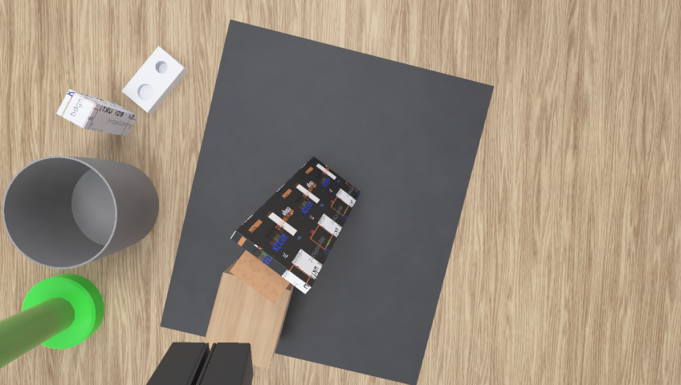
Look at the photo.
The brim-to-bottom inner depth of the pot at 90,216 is 0.098 metres.
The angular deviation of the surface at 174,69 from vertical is 90°.
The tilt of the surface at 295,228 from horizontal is 66°.
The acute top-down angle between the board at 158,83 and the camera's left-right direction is 50°.
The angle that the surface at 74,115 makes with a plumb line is 90°.
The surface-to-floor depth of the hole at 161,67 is 0.010 metres.
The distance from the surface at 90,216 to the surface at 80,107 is 0.155 metres.
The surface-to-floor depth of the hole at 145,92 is 0.006 metres.
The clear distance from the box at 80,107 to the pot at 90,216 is 0.030 metres.
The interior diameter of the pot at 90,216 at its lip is 0.111 metres.
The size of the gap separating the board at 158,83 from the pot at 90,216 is 0.068 metres.
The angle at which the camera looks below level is 87°.
